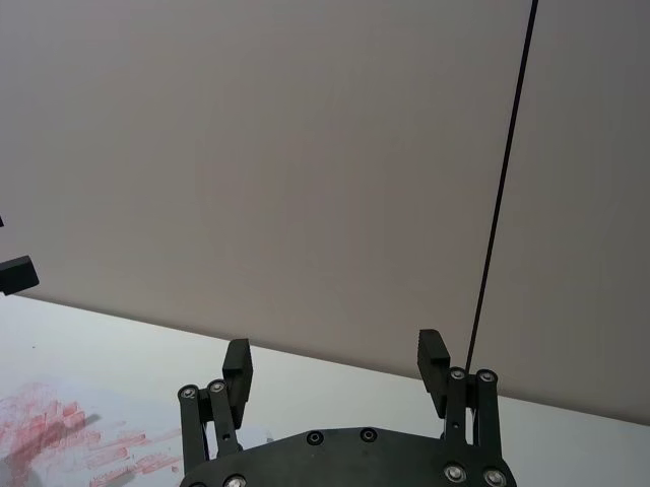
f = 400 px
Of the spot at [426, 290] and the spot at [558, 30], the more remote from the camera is the spot at [426, 290].
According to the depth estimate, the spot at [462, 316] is 16.4 inches from the camera.
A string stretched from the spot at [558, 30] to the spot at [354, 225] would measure 9.1 inches.
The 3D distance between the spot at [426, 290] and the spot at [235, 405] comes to 12.4 inches.
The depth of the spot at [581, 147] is 12.3 inches.
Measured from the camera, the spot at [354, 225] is 16.2 inches away.
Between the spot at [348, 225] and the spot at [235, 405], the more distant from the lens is the spot at [348, 225].
